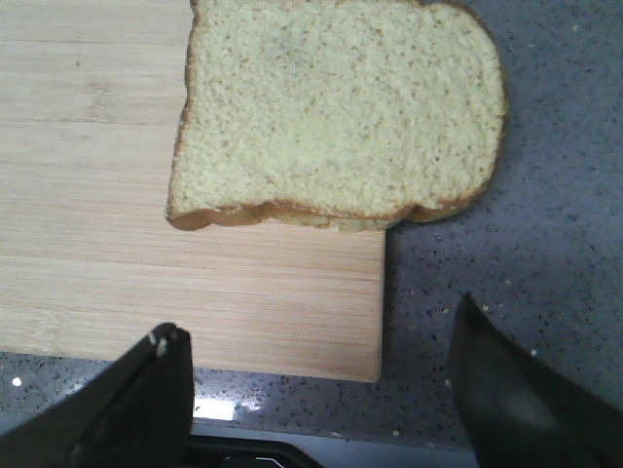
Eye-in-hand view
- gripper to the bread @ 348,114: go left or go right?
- For the bread @ 348,114, it's right.
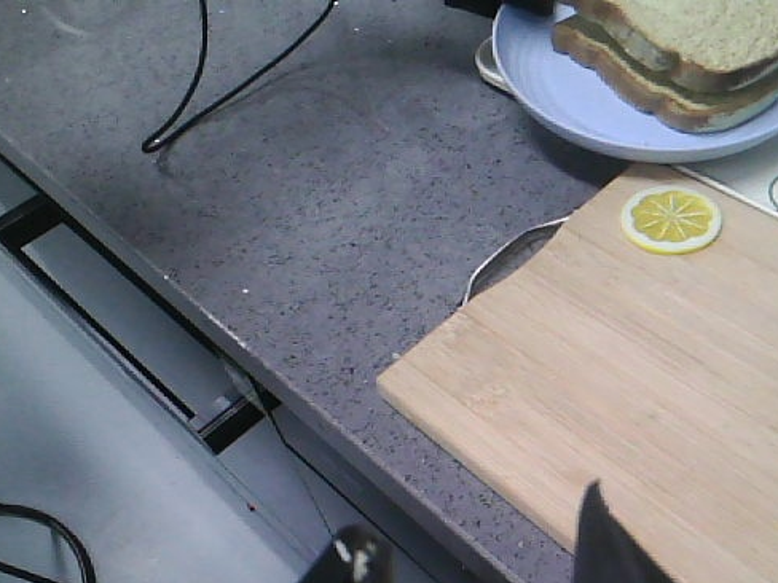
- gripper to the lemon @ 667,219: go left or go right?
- For the lemon @ 667,219, it's right.
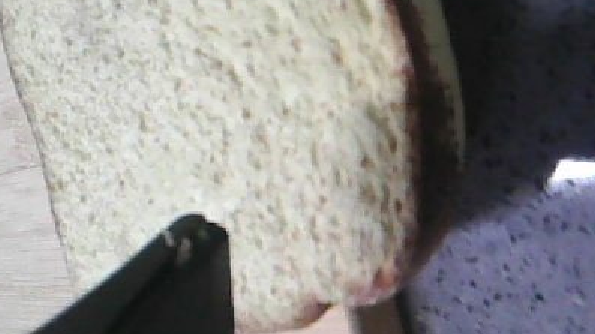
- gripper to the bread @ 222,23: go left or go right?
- For the bread @ 222,23, it's left.
